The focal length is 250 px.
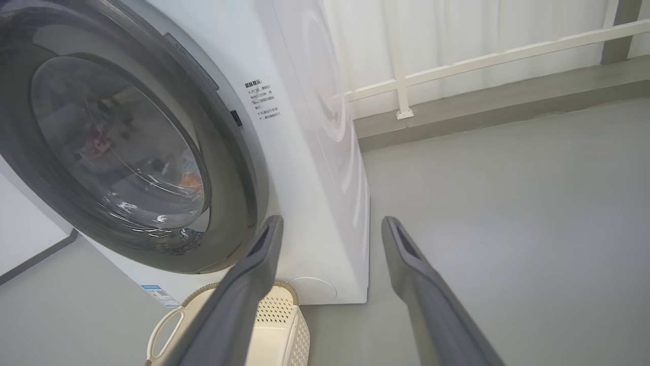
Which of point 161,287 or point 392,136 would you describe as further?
point 392,136

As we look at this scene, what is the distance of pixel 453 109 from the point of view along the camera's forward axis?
3.517ft

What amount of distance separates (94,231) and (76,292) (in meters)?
0.806

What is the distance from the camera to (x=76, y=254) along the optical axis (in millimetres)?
1253

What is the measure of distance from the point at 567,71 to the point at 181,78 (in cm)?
151.7

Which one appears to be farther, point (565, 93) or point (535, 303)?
point (565, 93)

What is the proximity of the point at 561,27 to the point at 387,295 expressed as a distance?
1.254m

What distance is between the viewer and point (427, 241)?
0.655 m

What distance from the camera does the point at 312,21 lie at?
1.443ft

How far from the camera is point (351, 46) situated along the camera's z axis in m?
1.108

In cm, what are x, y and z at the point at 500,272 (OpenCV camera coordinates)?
(38.6, 15.1, 52.8)

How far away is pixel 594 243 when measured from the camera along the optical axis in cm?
50.5

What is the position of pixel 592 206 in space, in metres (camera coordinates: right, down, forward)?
(0.663, 0.009, 0.576)

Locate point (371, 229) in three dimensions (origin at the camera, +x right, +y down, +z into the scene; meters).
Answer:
(0.148, 0.080, 0.743)

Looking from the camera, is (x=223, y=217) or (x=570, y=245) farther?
(x=570, y=245)

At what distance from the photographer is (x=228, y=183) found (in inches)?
13.14

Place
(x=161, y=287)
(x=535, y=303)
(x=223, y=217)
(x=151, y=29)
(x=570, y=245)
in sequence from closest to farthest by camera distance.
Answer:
(x=151, y=29)
(x=223, y=217)
(x=535, y=303)
(x=570, y=245)
(x=161, y=287)

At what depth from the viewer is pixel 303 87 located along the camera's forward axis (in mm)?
346

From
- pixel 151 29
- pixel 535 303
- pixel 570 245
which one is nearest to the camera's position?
pixel 151 29

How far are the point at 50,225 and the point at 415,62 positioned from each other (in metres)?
2.103

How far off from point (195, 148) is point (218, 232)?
14.7 centimetres

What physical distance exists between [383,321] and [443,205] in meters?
0.401

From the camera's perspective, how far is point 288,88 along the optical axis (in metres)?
0.298
